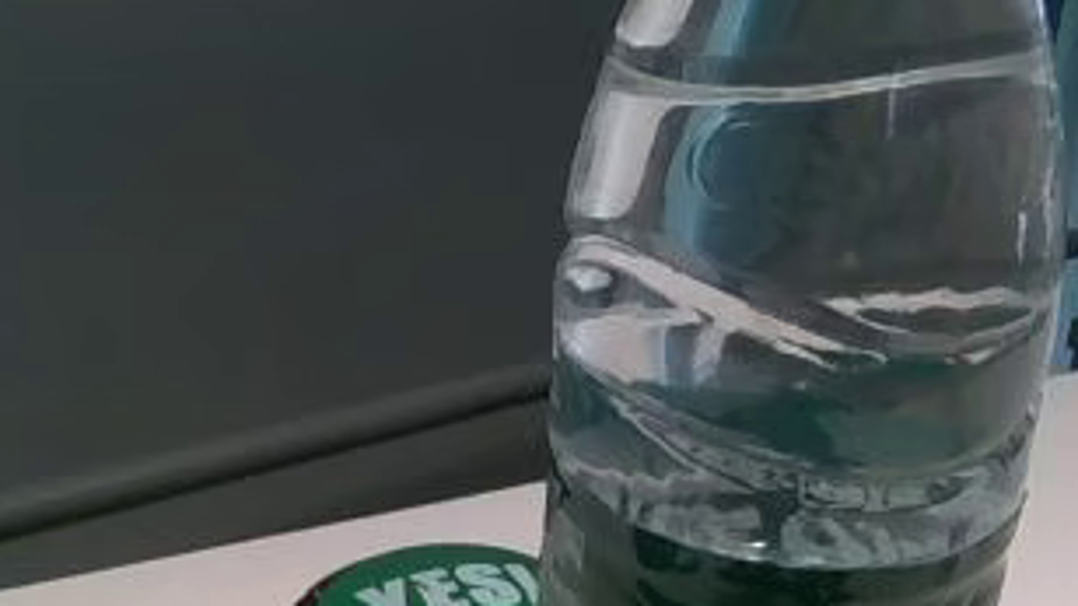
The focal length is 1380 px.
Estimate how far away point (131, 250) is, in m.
0.791
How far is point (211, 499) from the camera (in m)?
0.779
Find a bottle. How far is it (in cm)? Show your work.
Pixel: (806, 278)
Opposite edges: (556, 278), (1048, 348)
Size in the image = √((1048 - 556)² + (348 - 278)²) = 497 px
Physical size ≈ 5.8 cm
Depth = focal length · physical size / size in the image = 1380 · 5.8 / 497 = 16.1 cm
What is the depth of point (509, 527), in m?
0.411
